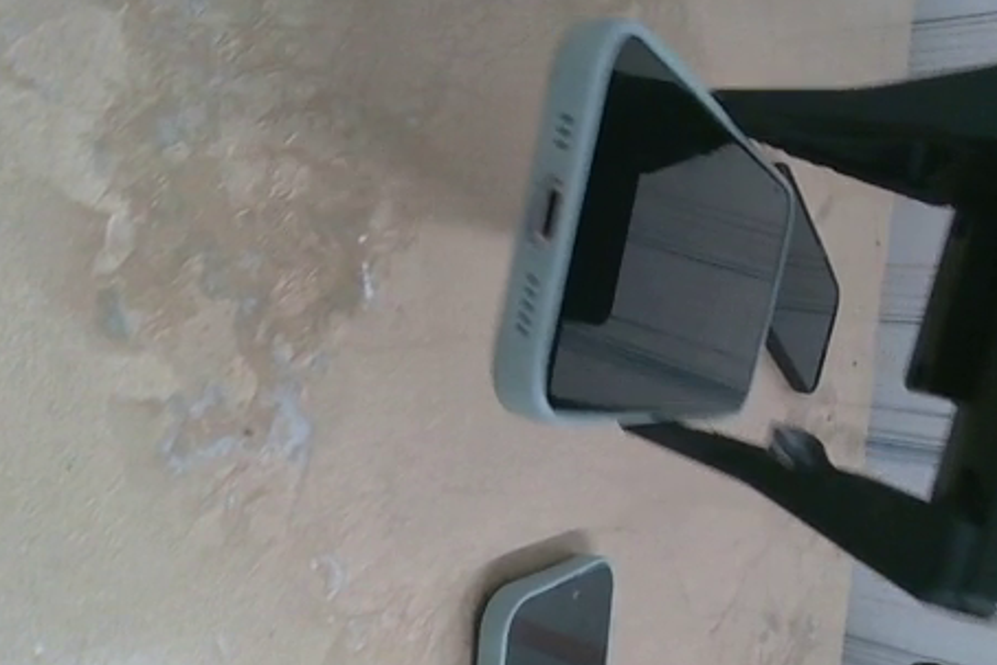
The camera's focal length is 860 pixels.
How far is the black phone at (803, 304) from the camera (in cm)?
50.6
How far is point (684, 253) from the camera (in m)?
0.189
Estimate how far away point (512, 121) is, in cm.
26.6
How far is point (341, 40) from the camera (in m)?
0.208
